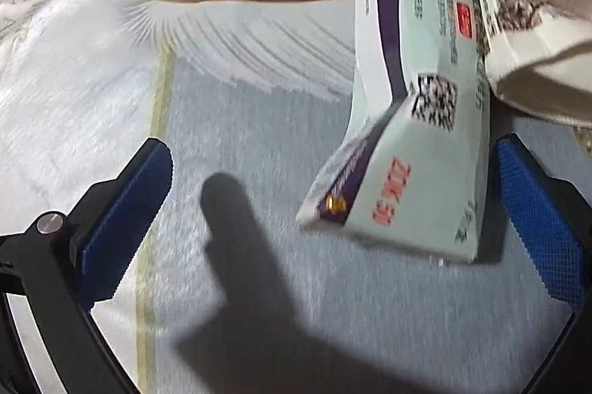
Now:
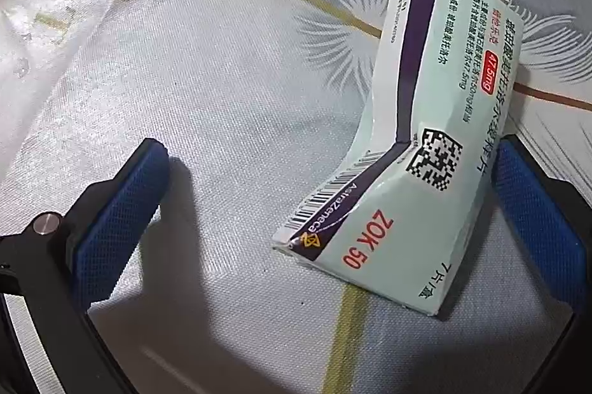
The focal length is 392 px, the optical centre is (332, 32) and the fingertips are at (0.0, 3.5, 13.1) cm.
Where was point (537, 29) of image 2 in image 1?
out of view
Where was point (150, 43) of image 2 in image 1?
[36, 62]
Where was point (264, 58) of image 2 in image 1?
[97, 44]
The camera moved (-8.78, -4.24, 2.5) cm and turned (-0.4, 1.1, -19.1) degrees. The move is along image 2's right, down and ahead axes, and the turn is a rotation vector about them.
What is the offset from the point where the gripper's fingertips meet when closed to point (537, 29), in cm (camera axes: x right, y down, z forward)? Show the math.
Same point in image 1: out of view, so can't triangulate
Depth by eye ~ 15.7 cm
Right of the camera ~ 9.1 cm
Down from the camera ~ -0.1 cm
From the fingertips = (right, down, depth) - fingertips = (9.1, -0.1, 15.7) - (0.0, 3.5, 13.1) = (9.1, -3.6, 2.6) cm
Is that point where the fingertips would close? no
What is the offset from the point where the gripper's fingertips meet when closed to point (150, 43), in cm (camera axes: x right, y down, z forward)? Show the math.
Same point in image 1: (36, 62)
Lens distortion: too large to triangulate
Depth by eye ~ 13.6 cm
Right of the camera ~ -6.8 cm
Down from the camera ~ 0.4 cm
From the fingertips = (right, down, depth) - fingertips = (-6.8, 0.4, 13.6) - (0.0, 3.5, 13.1) = (-6.8, -3.1, 0.5) cm
Is that point where the fingertips would close? no
